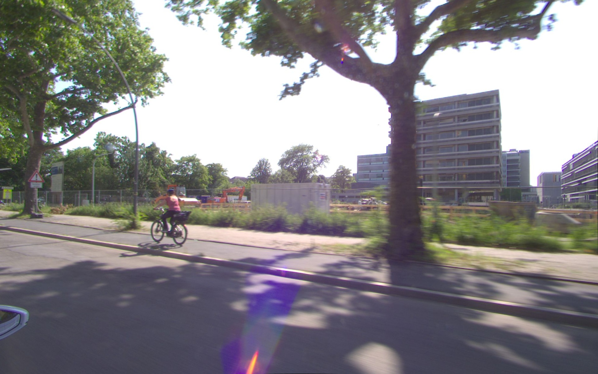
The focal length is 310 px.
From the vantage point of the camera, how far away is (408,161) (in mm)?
7823

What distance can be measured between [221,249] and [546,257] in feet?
28.0

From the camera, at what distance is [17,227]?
47.9 ft

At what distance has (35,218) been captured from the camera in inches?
716

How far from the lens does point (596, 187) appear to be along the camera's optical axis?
9845 millimetres

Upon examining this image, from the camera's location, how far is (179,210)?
973cm

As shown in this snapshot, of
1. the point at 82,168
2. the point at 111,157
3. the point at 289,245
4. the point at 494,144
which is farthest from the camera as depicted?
the point at 494,144

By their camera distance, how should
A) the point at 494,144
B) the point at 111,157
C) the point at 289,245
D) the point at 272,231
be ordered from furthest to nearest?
the point at 494,144
the point at 111,157
the point at 272,231
the point at 289,245

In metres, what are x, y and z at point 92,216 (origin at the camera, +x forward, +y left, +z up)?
(20.18, 13.63, -1.51)

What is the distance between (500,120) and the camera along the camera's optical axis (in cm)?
7435

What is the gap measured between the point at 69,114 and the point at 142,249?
18.5m

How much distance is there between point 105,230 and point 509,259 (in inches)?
584

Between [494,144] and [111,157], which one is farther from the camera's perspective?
[494,144]

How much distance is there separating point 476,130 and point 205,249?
85610 millimetres

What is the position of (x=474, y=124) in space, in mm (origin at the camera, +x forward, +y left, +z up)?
(78116, -44674, 16744)

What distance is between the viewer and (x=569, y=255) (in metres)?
8.15

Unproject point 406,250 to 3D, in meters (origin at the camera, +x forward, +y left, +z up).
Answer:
(7.45, -2.62, -1.34)

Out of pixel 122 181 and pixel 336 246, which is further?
pixel 122 181

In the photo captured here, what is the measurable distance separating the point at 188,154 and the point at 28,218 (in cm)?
4777

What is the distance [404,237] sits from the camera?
7.57 m

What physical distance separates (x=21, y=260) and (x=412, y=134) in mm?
9993

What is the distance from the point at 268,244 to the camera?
383 inches

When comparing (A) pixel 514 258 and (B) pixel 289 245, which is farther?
(B) pixel 289 245
